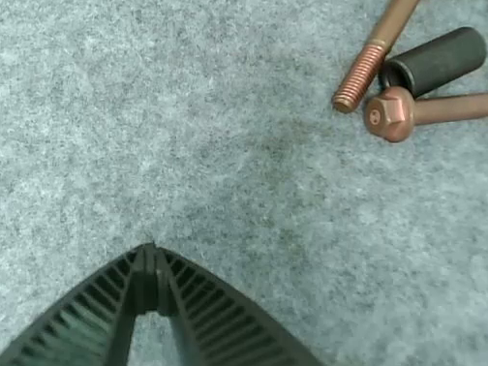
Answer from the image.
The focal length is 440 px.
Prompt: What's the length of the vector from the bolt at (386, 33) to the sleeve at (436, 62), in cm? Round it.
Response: 2 cm.

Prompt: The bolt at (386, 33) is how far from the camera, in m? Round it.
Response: 0.17 m.

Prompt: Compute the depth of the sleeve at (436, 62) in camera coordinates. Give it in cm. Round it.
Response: 16 cm.

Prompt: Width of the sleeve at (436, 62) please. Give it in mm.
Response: 17 mm.

